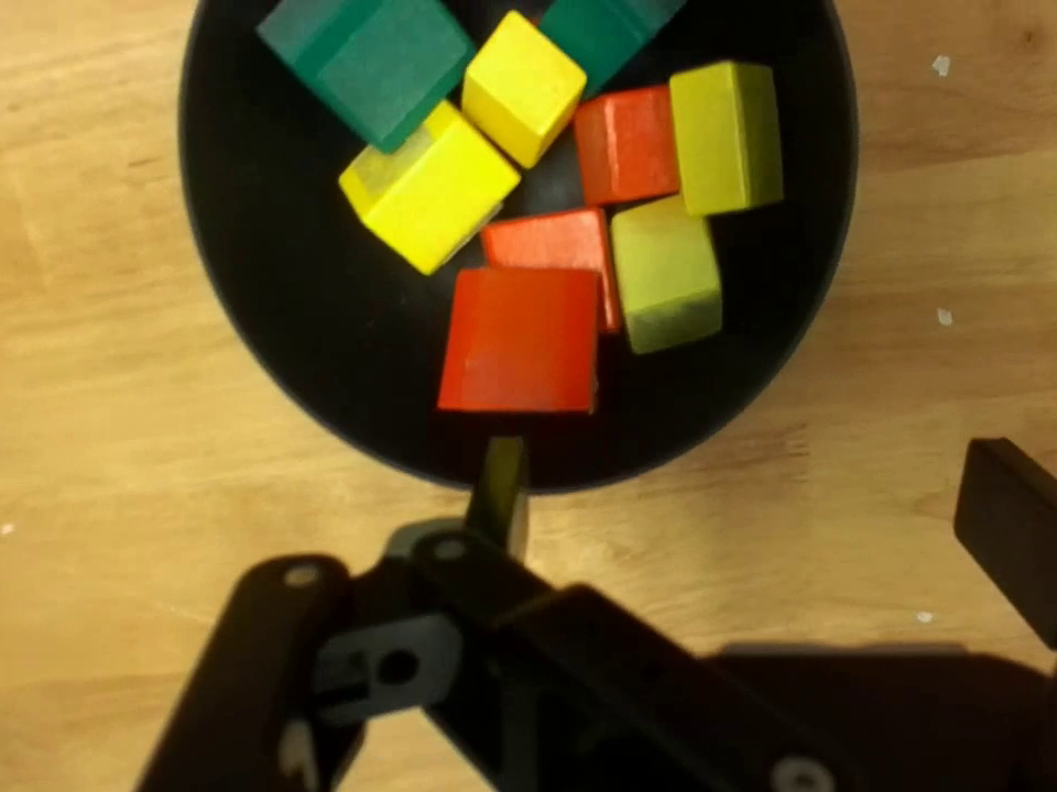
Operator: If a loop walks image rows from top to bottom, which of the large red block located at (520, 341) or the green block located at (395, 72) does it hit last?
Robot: the large red block
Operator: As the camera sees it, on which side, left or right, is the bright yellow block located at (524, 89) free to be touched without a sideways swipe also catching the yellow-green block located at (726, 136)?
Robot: left
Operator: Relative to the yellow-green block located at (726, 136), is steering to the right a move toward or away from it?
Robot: toward
